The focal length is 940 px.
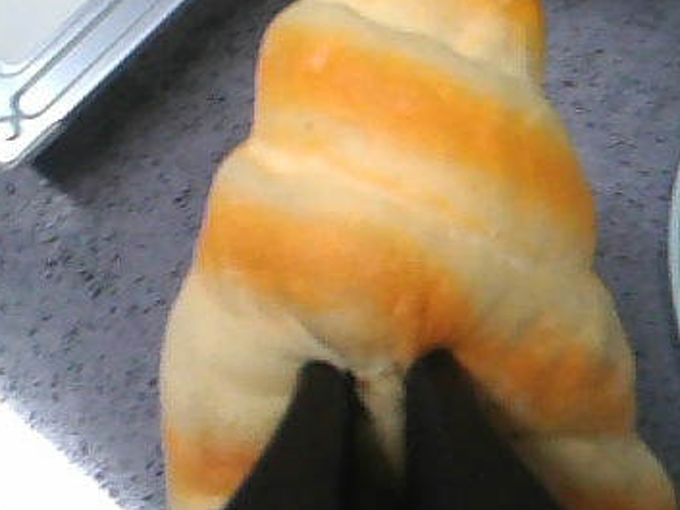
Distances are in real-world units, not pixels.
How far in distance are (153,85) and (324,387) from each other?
0.728 feet

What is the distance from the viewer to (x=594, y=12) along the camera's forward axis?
0.325m

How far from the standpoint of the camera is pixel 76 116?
274 millimetres

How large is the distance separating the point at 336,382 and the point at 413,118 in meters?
0.033

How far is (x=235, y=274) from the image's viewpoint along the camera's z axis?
0.116 meters

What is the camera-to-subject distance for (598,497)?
12.1 centimetres

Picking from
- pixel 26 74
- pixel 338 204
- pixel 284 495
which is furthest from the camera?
pixel 26 74

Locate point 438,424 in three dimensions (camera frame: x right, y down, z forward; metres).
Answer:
(0.010, 0.017, 0.096)

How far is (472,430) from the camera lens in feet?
0.310

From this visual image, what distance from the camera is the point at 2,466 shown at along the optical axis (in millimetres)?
282

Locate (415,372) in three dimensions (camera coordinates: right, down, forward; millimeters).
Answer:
(9, 13, 110)

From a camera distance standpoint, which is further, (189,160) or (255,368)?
(189,160)

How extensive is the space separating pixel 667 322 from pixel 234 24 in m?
0.173

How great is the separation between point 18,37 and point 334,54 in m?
0.182

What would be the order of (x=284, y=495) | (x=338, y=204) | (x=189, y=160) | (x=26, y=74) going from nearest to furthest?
(x=284, y=495)
(x=338, y=204)
(x=26, y=74)
(x=189, y=160)

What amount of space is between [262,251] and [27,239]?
20.1cm

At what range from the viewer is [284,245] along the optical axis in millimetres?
112

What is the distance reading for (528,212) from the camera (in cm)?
11.8

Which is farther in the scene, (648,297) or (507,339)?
(648,297)

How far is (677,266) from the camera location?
0.278 meters

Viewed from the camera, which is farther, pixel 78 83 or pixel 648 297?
pixel 648 297

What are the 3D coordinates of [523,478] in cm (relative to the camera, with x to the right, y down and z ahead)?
(1.6, 2.0, 8.6)

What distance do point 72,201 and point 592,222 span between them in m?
0.208
